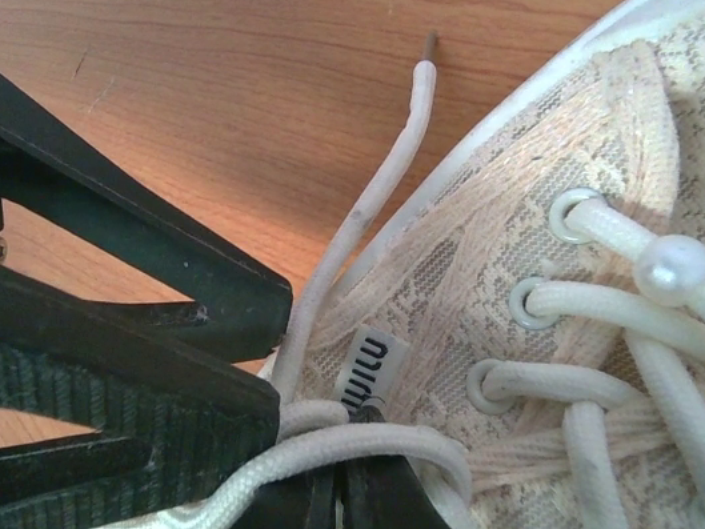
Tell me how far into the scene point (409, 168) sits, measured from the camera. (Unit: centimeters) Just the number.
15.0
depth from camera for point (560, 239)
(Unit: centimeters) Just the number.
8.2
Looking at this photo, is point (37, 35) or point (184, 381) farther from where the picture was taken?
point (37, 35)
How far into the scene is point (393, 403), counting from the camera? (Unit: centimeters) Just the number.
9.6
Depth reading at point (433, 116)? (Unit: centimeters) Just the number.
14.9
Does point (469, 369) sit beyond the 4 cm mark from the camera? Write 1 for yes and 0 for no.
1
